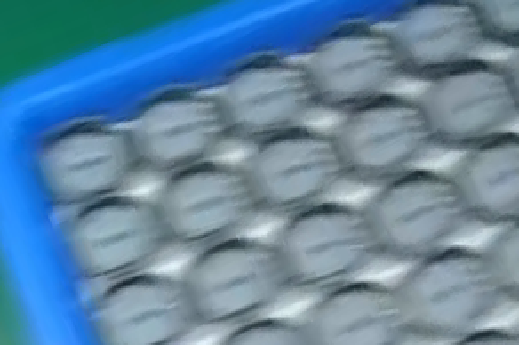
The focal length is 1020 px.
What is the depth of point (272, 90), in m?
0.317
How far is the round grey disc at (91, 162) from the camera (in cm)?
31.6
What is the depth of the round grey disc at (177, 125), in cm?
31.9
